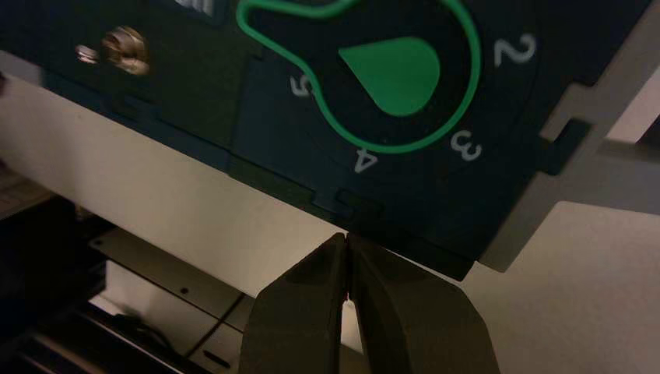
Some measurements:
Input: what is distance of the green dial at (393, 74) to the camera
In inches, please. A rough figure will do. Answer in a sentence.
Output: Looking through the camera, the green dial at (393, 74) is about 3in away.
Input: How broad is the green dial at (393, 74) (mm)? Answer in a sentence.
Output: To grasp the green dial at (393, 74), the gripper must open about 19mm.
